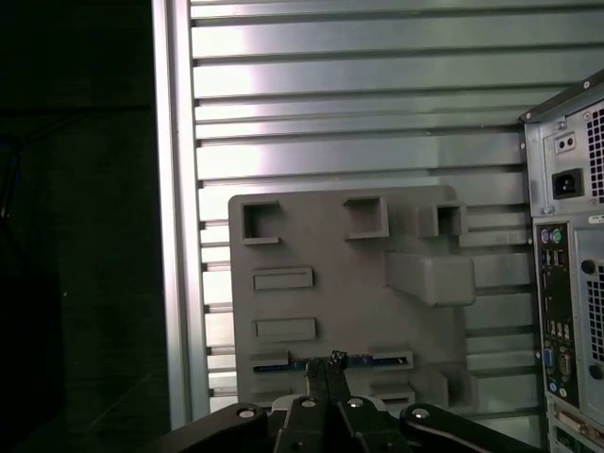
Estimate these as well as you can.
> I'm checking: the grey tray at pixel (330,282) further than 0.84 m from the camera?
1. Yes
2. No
2
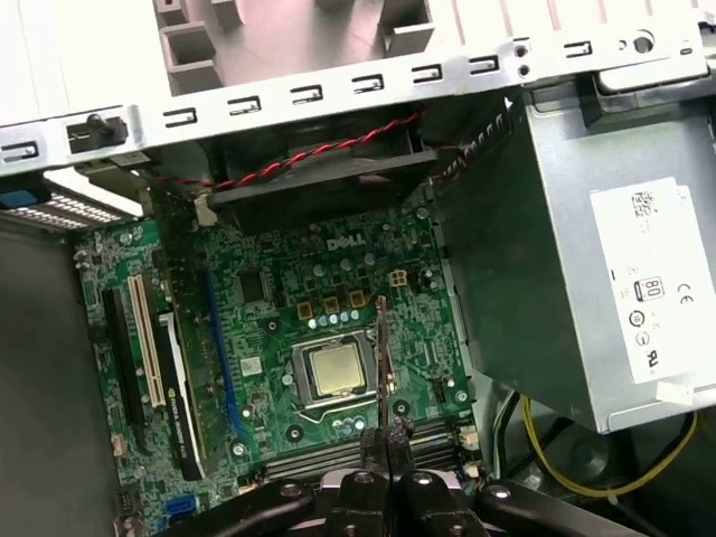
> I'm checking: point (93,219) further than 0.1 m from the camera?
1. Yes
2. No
1
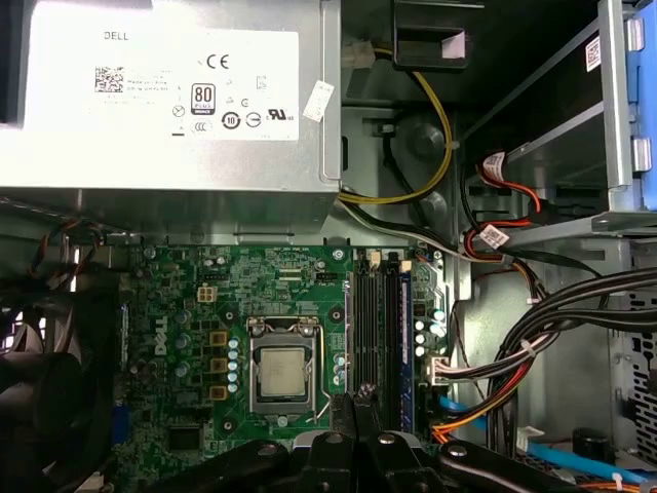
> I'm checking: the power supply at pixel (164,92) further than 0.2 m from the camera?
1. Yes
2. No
2
